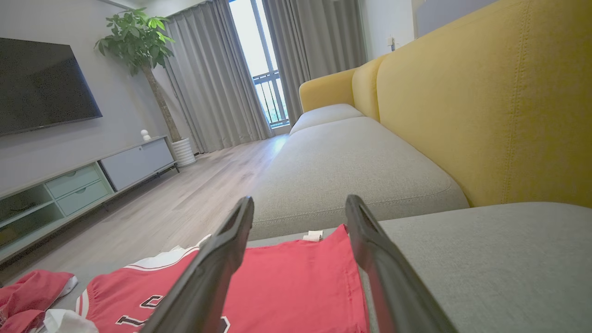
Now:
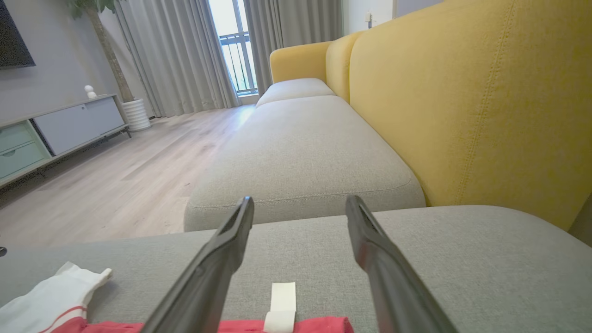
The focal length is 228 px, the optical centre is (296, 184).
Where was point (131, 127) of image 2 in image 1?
[179, 164]
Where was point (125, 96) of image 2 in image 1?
[174, 137]
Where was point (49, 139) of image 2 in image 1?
[112, 177]
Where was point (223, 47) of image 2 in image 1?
[256, 86]
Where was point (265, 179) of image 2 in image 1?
[306, 194]
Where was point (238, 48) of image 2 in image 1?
[269, 86]
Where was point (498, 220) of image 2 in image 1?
[546, 213]
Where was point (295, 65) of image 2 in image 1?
[323, 94]
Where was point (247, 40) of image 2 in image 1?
[277, 78]
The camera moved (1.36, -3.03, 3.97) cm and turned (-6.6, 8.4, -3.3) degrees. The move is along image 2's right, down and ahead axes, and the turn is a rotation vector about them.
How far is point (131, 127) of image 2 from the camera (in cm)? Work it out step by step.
Same point in image 1: (179, 164)
Lens distortion: small
With the camera's turn undone = (179, 164) rotated by (6.6, -8.4, 3.3) degrees = (132, 125)
Shift in y = 125 - 127 = -2 px, too small to triangulate
Depth ≈ 275.7 cm
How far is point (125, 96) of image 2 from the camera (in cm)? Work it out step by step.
Same point in image 1: (174, 137)
Lens distortion: small
With the camera's turn undone = (174, 137) rotated by (6.6, -8.4, 3.3) degrees = (126, 94)
Shift in y = 94 - 96 = -2 px, too small to triangulate
Depth ≈ 274.8 cm
